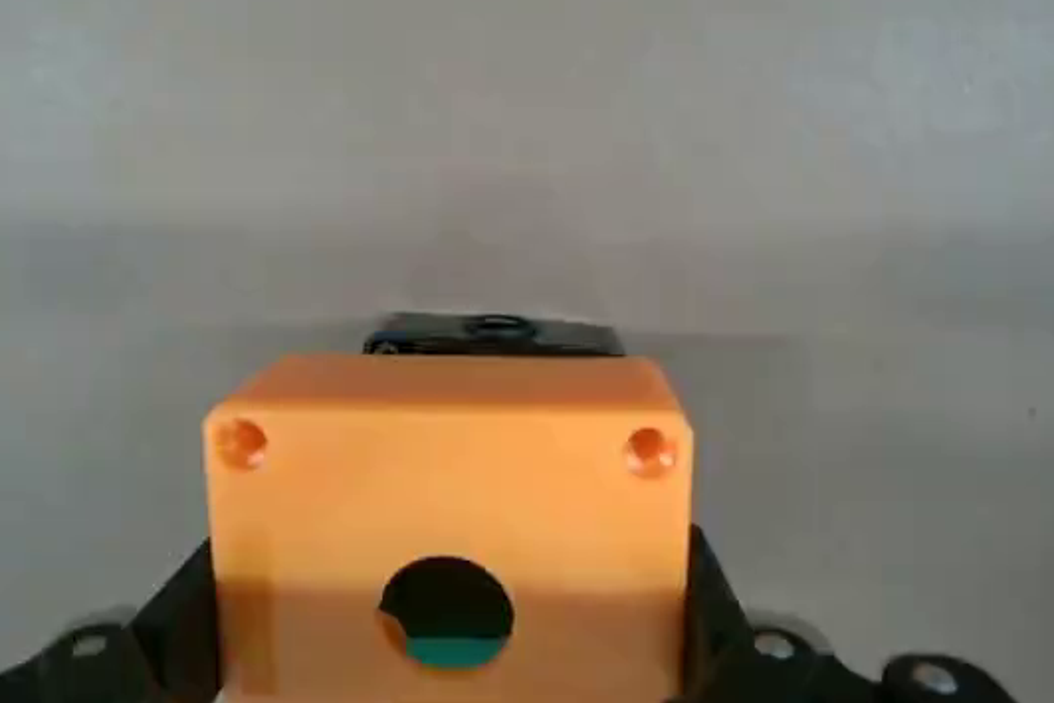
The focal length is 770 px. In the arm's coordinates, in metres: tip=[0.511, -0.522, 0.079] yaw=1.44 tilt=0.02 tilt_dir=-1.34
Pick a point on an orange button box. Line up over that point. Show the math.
Orange button box: at (446, 553)
Spot straight below the gripper: (464, 543)
Offset right in the image ≈ 0.001 m
Offset up in the image ≈ 0.014 m
Image right, in the arm's axes = (cos(yaw), sin(yaw)) = (cos(1.44), sin(1.44)) = (0.130, 0.991)
Image up, in the arm's axes = (-sin(yaw), cos(yaw)) = (-0.991, 0.130)
Move = offset right × image right + offset up × image up = 0.001 × (0.130, 0.991) + 0.014 × (-0.991, 0.130) = (-0.014, 0.003) m
New position = tip + move = (0.511, -0.522) + (-0.014, 0.003) = (0.497, -0.519) m
Distance to move = √((-0.014)² + 0.003²) = 0.014 m
Lined up to begin with (within 0.02 m)? 0.014 < 0.02, so yes
